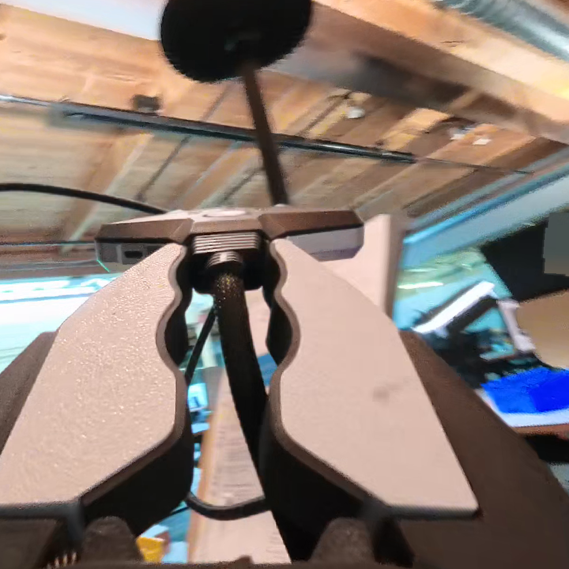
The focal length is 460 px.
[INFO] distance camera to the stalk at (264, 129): 1.11 metres
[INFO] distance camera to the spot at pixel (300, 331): 0.10 metres
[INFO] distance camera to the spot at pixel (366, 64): 2.72 metres
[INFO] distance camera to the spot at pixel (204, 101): 3.98 metres
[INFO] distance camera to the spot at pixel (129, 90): 3.53 metres
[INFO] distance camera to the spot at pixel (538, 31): 3.08 metres
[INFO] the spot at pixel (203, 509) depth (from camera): 0.32 metres
